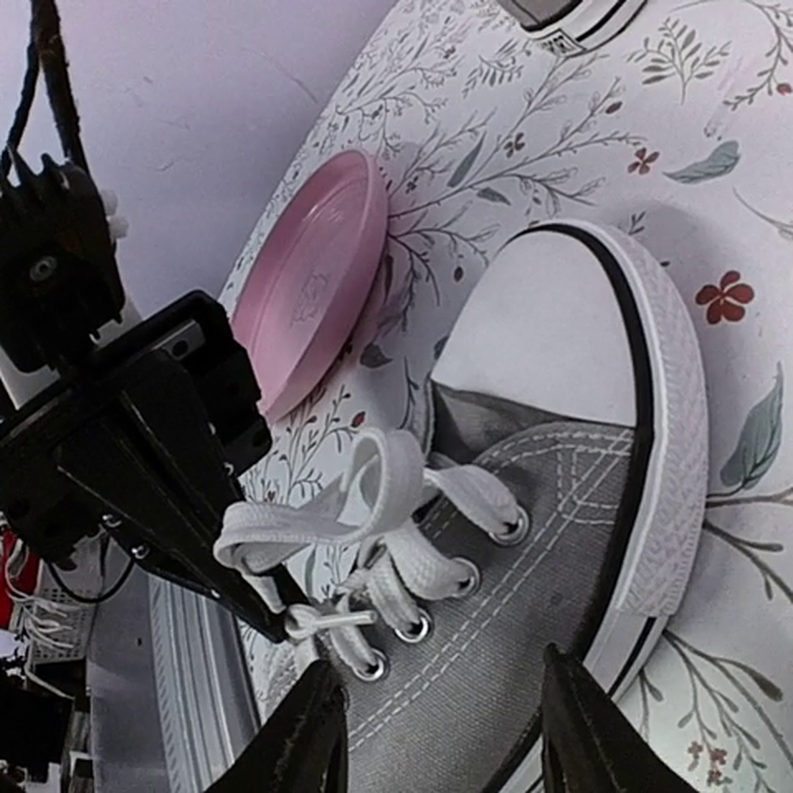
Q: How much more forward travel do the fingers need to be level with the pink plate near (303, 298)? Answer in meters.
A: Roughly 0.302 m.
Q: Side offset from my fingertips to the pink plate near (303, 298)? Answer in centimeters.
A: My estimate is 9.0 cm left.
